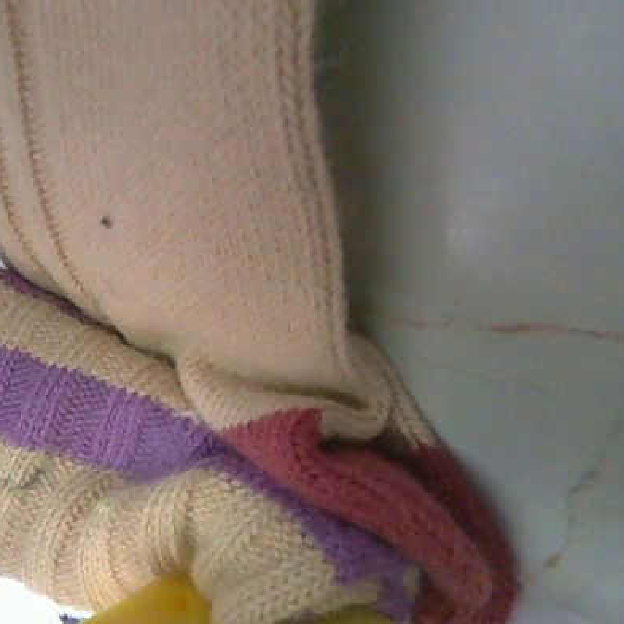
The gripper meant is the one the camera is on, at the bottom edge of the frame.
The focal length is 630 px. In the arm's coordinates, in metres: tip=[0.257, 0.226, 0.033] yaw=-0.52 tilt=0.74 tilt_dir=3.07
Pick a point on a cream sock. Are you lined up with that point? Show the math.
Cream sock: at (158, 207)
Spot straight below the gripper: (329, 506)
Offset right in the picture ≈ -0.021 m
Offset up in the picture ≈ 0.055 m
Picture right, in the arm's axes = (cos(yaw), sin(yaw)) = (cos(-0.52), sin(-0.52)) = (0.868, -0.497)
Picture up, in the arm's axes = (-sin(yaw), cos(yaw)) = (0.497, 0.868)
Move = offset right · picture right + offset up · picture up = -0.021 · (0.868, -0.497) + 0.055 · (0.497, 0.868) = (0.009, 0.058) m
New position = tip + move = (0.257, 0.226) + (0.009, 0.058) = (0.266, 0.284) m
Length of the move = √(0.009² + 0.058²) = 0.059 m
Lined up (within 0.02 m)? 0.059 ≥ 0.02, so no
